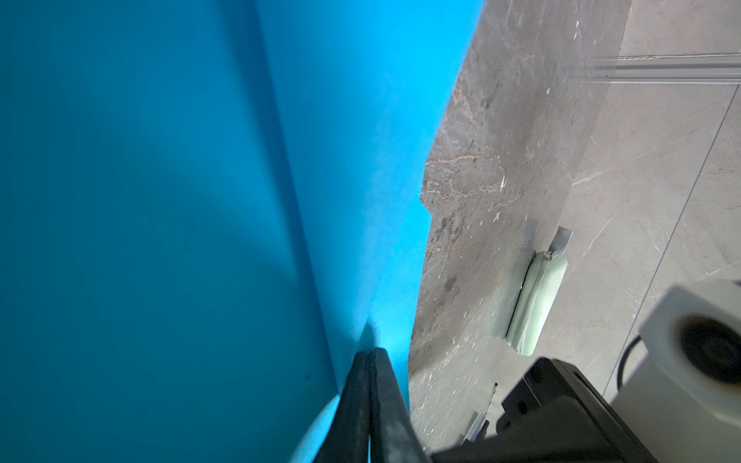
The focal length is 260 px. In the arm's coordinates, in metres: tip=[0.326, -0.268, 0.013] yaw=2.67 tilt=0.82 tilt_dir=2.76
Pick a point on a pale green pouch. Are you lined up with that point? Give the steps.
Pale green pouch: pixel (537, 300)
Going straight down, the gripper lands at: (359, 362)
Offset right in the picture ≈ 0.371 m
Offset up in the picture ≈ -0.181 m (measured parallel to the ground, though from here the point appears above the landing spot)
Picture right, in the arm's axes = (cos(yaw), sin(yaw)) = (cos(2.67), sin(2.67)) = (-0.891, 0.454)
Picture up, in the arm's axes = (-sin(yaw), cos(yaw)) = (-0.454, -0.891)
Move = offset right × picture right + offset up × picture up = 0.371 × (-0.891, 0.454) + (-0.181) × (-0.454, -0.891) = (-0.248, 0.330) m
Goal = tip + move = (0.326, -0.268) + (-0.248, 0.330) = (0.078, 0.062) m
Distance to move = √((-0.248)² + 0.330²) = 0.413 m
Lined up (within 0.02 m)? 0.413 ≥ 0.02, so no
